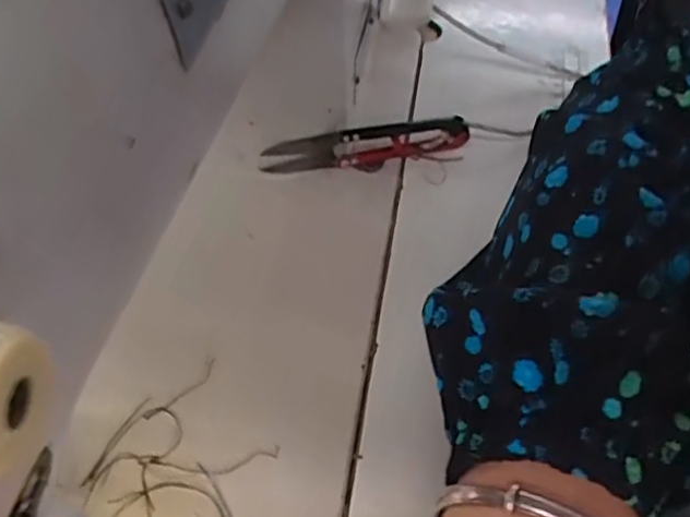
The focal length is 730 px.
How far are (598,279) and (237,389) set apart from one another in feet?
0.49

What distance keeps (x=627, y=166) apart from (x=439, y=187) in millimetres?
113

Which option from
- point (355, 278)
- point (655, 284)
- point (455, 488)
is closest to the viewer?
point (455, 488)

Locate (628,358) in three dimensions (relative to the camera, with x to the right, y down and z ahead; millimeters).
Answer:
(87, 31, 225)

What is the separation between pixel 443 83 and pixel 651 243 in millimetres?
247

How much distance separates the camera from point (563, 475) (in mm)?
212

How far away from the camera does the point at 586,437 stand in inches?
8.58

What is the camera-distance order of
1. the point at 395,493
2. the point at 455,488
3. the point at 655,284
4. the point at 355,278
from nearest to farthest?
the point at 455,488
the point at 655,284
the point at 395,493
the point at 355,278

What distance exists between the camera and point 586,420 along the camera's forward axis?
221mm

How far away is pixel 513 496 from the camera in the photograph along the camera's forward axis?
0.21m

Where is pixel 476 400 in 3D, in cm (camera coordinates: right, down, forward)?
(4.3, 4.7, 24.2)

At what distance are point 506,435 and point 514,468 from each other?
0.035 ft

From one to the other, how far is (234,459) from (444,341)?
0.10 metres

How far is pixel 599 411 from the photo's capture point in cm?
22.2

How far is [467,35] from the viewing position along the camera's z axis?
16.17 inches

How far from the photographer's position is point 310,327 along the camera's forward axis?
33.0 cm

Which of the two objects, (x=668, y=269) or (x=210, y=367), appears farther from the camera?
(x=210, y=367)

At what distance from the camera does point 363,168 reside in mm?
376

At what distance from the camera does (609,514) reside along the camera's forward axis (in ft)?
0.69

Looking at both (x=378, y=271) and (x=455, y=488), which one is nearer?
(x=455, y=488)

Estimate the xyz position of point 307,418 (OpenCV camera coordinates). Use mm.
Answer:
(-15, 65, 297)

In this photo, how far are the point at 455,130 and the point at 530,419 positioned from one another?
19.0 centimetres
